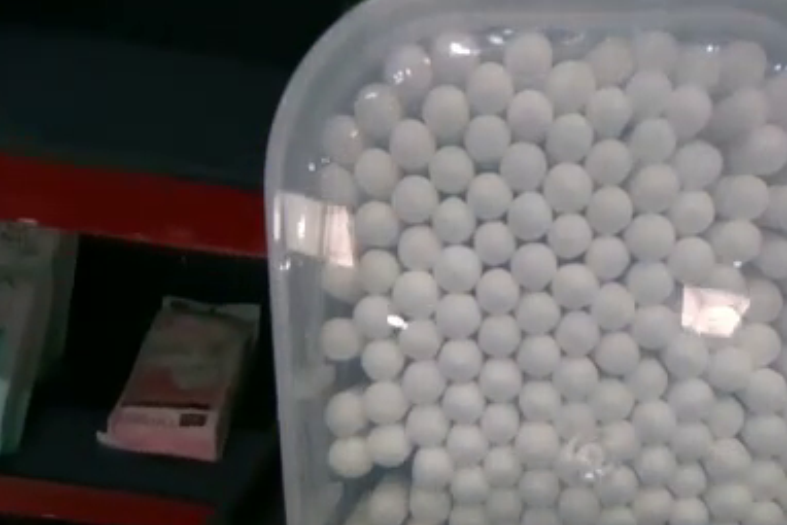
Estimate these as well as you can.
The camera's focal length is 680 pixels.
Side to side, the width of the pink pack located at (169, 416) is about 120 millimetres.
From the look of it, the pink pack located at (169, 416) is 713 millimetres from the camera.
